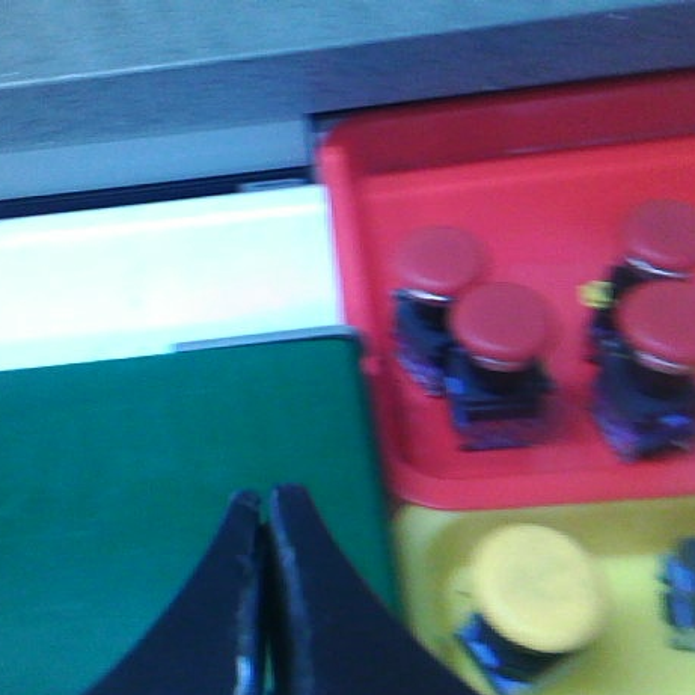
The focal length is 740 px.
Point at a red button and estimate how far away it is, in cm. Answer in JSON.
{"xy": [502, 323], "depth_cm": 28.4}
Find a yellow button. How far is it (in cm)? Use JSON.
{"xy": [540, 587], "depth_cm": 22.4}
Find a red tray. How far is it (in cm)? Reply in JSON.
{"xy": [540, 172], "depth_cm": 44.0}
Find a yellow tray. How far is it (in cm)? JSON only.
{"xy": [630, 679], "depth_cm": 27.4}
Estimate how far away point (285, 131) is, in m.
0.445
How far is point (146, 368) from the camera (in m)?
0.303
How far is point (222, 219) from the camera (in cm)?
45.7
